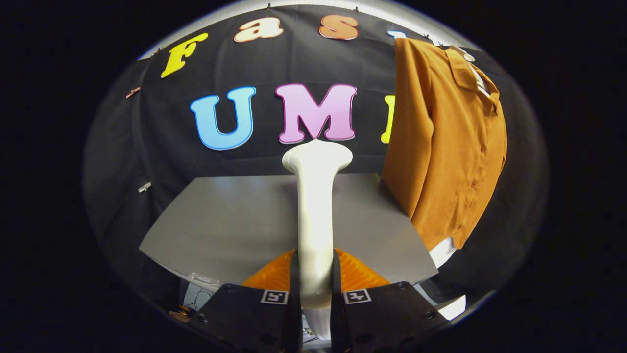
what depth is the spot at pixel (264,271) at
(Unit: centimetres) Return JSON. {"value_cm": 9.5}
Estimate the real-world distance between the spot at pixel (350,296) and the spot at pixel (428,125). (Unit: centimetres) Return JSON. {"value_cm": 24.8}
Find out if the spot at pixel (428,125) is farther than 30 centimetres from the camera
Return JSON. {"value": false}
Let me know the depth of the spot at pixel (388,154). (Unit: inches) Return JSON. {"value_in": 12.2}
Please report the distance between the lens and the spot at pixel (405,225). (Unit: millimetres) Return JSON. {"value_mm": 237}
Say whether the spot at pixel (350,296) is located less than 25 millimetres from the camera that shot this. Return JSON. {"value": false}
